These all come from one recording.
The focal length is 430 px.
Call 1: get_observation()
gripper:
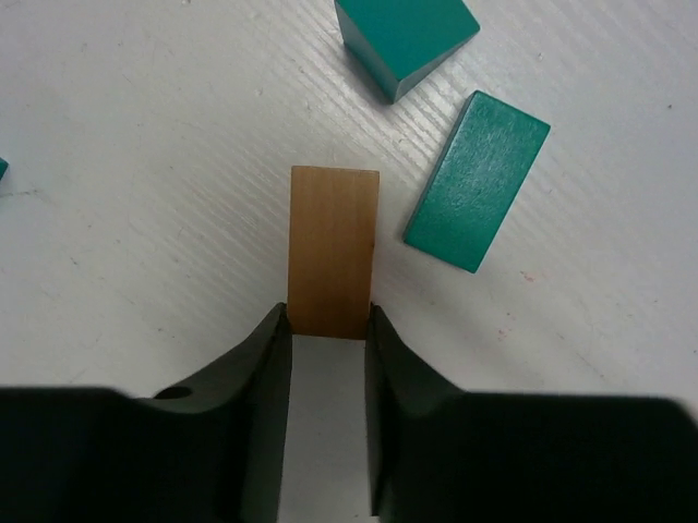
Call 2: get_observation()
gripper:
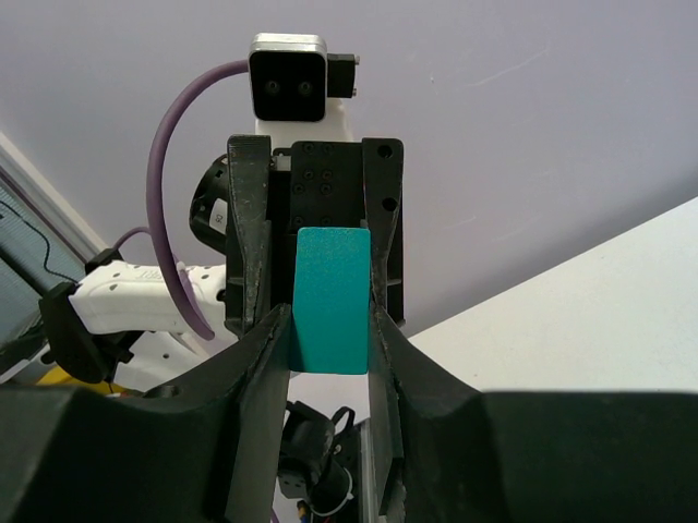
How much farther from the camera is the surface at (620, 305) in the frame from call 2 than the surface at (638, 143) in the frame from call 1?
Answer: 0.437 m
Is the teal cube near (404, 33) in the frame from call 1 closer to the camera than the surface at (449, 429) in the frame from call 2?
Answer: no
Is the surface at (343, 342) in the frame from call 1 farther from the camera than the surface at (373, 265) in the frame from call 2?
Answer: no
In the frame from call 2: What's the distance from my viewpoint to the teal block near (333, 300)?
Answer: 0.143 m
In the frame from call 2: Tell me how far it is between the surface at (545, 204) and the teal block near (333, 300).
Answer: 0.673 m
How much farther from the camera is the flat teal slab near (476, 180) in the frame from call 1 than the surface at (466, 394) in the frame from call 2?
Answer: 0.055 m
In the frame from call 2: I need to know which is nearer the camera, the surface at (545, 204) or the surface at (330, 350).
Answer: the surface at (330, 350)
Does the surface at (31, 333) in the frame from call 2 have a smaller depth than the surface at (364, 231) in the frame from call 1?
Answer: no
